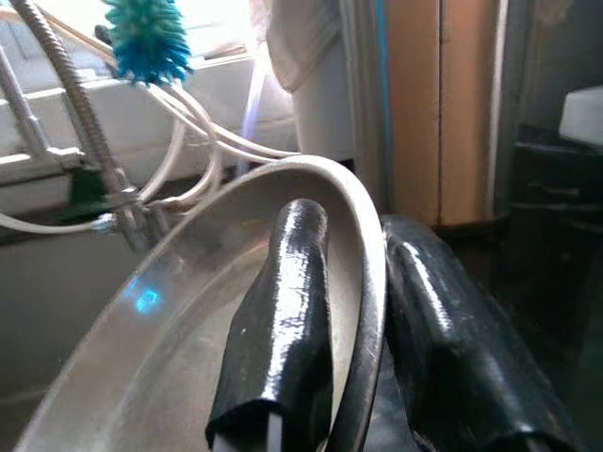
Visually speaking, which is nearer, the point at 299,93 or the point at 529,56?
the point at 529,56

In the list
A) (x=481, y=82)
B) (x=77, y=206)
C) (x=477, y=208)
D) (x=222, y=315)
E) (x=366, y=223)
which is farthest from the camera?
(x=77, y=206)

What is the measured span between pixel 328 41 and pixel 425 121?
11.9cm

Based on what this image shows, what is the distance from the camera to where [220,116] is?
0.44 metres

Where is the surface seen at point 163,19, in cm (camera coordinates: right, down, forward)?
(-10.3, -14.8, 27.2)

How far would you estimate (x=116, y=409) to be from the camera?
0.19 meters

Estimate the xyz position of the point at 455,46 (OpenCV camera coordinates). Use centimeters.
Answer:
(8.7, -10.0, 21.3)

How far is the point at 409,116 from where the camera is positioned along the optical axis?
0.23 meters

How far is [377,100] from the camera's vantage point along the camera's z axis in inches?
9.40

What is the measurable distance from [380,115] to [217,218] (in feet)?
0.40

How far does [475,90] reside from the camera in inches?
8.78

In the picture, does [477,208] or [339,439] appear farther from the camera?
[477,208]

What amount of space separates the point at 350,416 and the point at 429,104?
207 millimetres

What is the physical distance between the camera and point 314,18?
0.958 ft

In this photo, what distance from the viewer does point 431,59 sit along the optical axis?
0.22 m

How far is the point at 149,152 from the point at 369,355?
442mm

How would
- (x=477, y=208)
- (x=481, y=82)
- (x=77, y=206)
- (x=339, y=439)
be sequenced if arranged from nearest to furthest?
(x=339, y=439), (x=481, y=82), (x=477, y=208), (x=77, y=206)

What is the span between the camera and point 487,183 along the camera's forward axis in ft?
0.81

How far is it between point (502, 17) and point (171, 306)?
0.25 metres

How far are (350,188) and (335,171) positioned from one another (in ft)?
0.05

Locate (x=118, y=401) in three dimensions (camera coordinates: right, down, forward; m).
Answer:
(-0.096, 0.094, 0.193)

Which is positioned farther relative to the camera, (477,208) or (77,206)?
(77,206)

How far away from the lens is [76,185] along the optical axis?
0.43 metres
